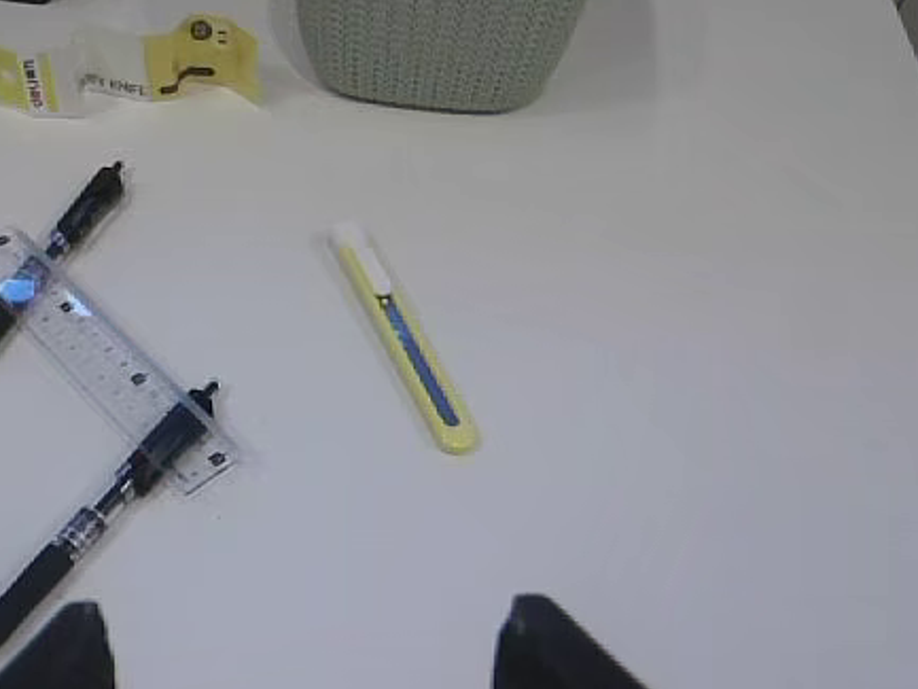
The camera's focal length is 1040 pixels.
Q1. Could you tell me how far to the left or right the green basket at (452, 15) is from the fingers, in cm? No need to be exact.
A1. 8 centimetres right

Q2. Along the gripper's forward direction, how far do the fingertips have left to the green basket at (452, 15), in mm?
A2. 413 millimetres

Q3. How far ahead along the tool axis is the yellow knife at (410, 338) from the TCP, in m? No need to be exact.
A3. 0.30 metres

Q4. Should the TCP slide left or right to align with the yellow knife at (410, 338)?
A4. Right

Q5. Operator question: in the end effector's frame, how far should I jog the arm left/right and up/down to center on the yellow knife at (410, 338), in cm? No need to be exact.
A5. 5 centimetres right, 8 centimetres down

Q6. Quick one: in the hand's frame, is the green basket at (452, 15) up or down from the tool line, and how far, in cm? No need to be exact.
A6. 4 centimetres up

